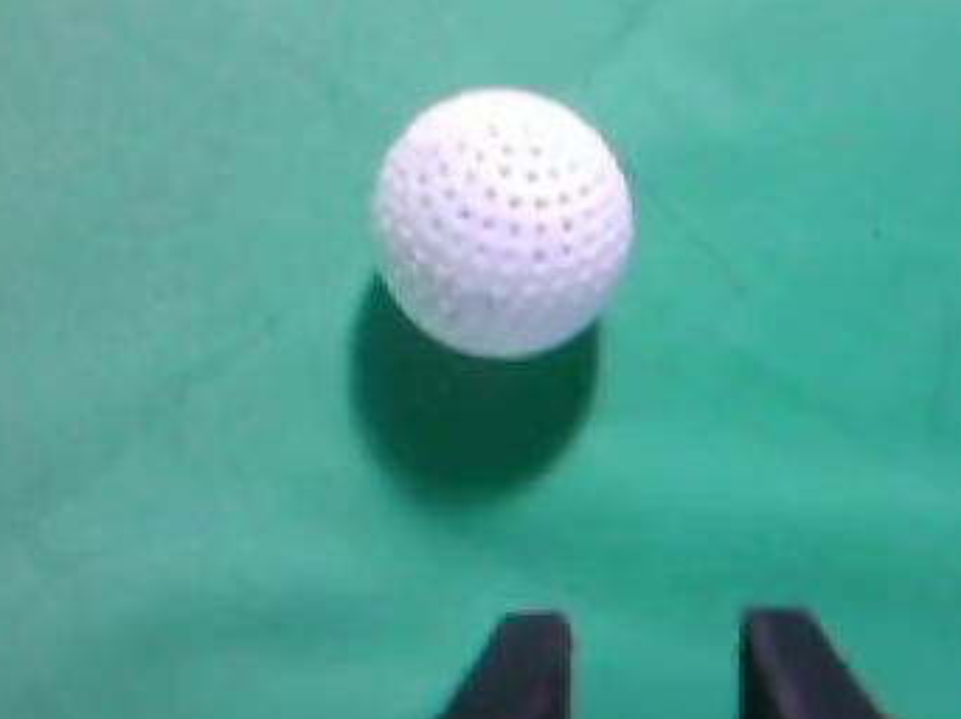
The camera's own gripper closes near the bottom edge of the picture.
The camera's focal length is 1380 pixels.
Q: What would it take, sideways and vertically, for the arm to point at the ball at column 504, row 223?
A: left 0.9 inches, up 0.8 inches
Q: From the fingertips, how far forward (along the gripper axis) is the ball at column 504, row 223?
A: approx. 3.4 inches
